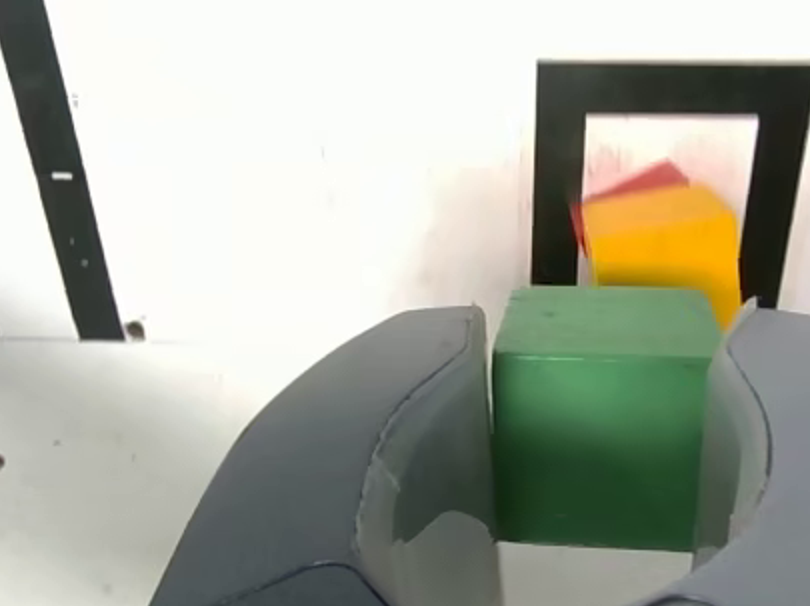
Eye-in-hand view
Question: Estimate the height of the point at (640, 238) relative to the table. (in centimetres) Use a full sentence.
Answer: Measured up from the table, the point at (640, 238) is at 8.2 cm.

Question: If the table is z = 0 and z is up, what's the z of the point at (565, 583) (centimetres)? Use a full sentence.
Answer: Measured up from the table, the point at (565, 583) is at 0.0 cm.

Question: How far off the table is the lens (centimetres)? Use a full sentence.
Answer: The camera is 29.3 cm above the table.

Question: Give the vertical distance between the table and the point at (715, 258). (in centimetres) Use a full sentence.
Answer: Measured up from the table, the point at (715, 258) is at 8.2 cm.

